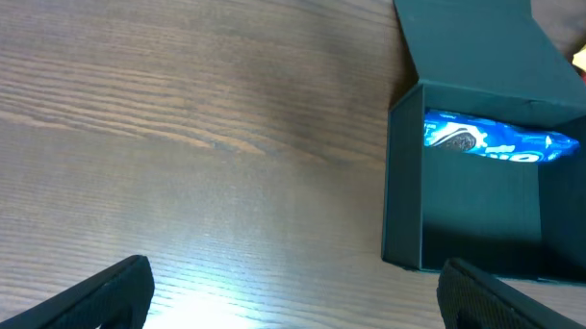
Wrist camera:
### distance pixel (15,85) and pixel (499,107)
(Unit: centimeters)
53.4 centimeters

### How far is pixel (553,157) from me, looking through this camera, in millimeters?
345 millimeters

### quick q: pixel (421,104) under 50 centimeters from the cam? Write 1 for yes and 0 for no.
1

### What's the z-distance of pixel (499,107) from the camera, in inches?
12.9 inches

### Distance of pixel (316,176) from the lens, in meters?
0.363 meters

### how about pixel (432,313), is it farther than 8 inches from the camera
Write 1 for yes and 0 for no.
1

